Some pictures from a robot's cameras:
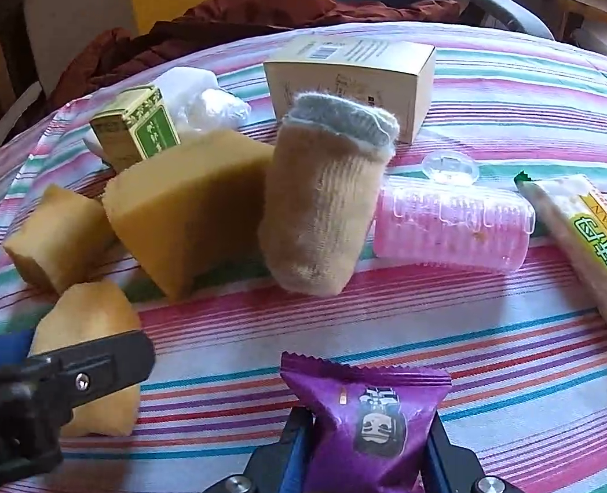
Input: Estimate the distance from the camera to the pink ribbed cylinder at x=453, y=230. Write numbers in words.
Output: one hundred twenty-nine millimetres
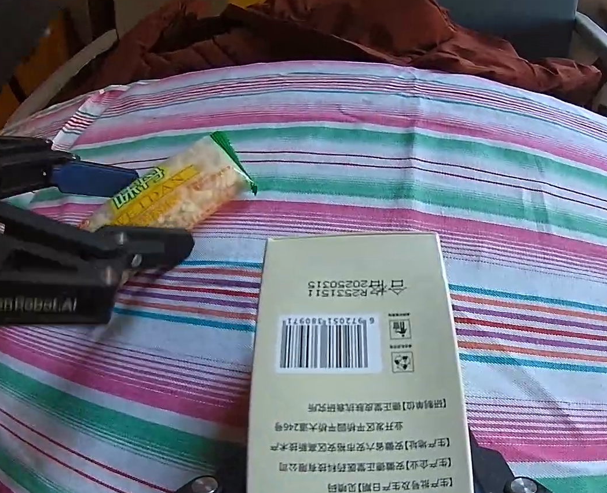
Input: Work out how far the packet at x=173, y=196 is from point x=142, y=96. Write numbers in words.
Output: two hundred two millimetres
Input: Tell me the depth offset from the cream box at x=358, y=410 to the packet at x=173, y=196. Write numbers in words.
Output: one hundred one millimetres
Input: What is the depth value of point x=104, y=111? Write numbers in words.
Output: three hundred two millimetres
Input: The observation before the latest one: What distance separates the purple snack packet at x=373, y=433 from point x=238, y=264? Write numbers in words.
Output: one hundred eight millimetres
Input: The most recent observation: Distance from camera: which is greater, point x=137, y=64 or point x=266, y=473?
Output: point x=137, y=64
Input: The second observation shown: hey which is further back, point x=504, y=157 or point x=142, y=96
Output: point x=142, y=96
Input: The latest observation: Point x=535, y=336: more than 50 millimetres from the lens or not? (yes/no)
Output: yes
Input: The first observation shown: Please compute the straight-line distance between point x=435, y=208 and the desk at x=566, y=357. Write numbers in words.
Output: eighty-five millimetres
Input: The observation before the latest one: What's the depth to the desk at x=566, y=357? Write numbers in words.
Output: one hundred fifteen millimetres
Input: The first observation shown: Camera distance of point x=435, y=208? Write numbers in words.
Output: one hundred thirty-one millimetres
